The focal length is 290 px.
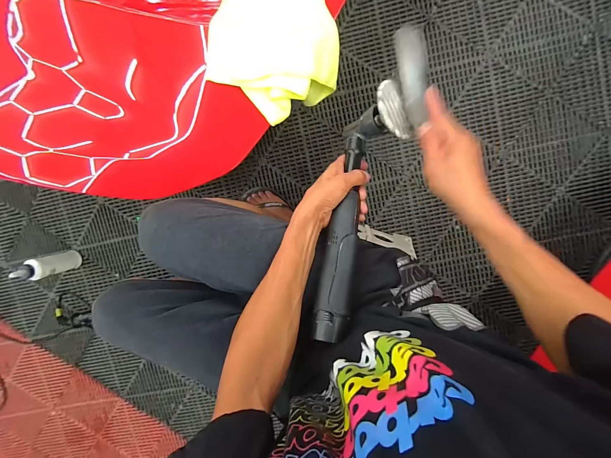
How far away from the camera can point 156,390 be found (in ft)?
3.477

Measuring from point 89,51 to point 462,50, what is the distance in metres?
1.683

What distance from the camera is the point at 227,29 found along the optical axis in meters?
0.519

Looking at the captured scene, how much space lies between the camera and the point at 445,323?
1.135ft

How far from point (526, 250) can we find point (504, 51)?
787 mm

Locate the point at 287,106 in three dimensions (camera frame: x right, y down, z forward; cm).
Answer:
(-3.5, -23.5, 55.6)

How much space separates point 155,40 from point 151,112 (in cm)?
47.1

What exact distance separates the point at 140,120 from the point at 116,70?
0.385 metres

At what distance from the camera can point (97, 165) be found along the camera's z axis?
59.29 inches

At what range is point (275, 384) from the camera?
0.352 metres

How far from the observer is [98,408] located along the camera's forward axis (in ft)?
3.584

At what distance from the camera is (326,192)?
42.1 centimetres

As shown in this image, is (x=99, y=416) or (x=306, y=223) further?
(x=99, y=416)

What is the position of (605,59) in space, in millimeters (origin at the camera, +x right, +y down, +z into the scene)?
(829, -470, 797)

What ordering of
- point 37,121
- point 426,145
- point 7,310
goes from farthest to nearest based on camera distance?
point 37,121 → point 7,310 → point 426,145

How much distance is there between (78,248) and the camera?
1.014 metres

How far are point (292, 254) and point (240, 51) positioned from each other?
15.13 inches

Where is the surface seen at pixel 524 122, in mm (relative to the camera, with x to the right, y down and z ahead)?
(631, -306, 831)

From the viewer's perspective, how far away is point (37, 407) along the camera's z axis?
3.815 ft

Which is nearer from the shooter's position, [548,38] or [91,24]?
[548,38]

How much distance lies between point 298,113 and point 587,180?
0.866m

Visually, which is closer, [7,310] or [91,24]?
[7,310]

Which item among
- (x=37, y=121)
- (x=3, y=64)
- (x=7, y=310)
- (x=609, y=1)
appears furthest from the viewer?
(x=37, y=121)
